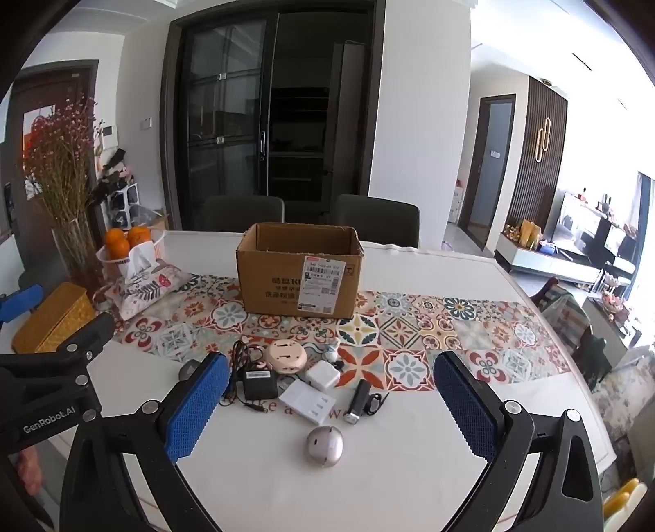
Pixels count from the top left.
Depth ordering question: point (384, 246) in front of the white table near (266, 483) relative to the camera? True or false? False
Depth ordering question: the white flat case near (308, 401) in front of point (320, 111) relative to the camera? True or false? True
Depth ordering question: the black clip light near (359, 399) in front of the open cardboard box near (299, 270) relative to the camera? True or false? True
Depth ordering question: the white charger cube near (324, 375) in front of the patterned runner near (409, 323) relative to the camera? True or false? True
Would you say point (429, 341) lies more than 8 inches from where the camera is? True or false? True
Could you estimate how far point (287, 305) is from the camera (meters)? 0.510 meters
